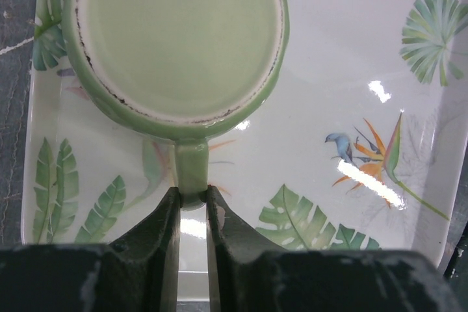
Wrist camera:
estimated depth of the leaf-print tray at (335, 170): 0.210 metres
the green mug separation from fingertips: 0.076 metres
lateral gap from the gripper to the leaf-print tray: right: 0.106 metres
